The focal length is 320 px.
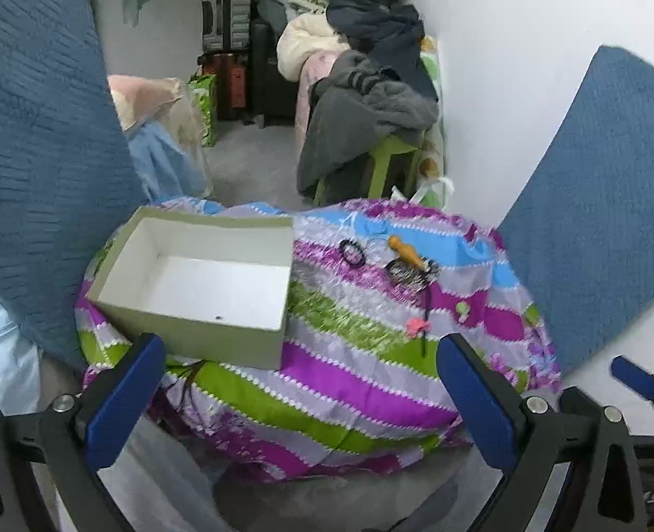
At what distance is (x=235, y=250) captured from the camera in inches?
18.76

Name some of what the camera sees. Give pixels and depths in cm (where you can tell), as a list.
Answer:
- small green clip [462,312]: 49.7 cm
- green stool [377,173]: 90.2 cm
- pink flower [423,324]: 46.2 cm
- black beaded bracelet [352,252]
- dark patterned bangle [406,273]

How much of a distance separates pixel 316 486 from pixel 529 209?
74.7 cm

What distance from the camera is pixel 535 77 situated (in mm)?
501

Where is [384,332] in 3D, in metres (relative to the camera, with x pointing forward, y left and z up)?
(0.452, -0.083, -0.096)

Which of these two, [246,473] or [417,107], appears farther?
[417,107]

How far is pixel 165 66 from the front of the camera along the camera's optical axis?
1.811m

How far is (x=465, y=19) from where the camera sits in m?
0.722

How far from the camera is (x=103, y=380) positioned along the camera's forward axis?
2.81 inches

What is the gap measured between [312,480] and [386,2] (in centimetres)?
180.2

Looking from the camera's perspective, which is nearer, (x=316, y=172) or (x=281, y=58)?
(x=316, y=172)

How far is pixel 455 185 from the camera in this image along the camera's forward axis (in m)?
0.949

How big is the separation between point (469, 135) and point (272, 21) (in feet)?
3.620

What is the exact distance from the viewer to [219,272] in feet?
1.597

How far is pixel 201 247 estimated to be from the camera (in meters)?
0.474

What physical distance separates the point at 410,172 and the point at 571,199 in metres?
0.666

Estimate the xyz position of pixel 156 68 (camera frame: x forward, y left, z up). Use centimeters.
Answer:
(180.3, 124.7, 146.0)

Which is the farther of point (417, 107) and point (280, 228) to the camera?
point (417, 107)
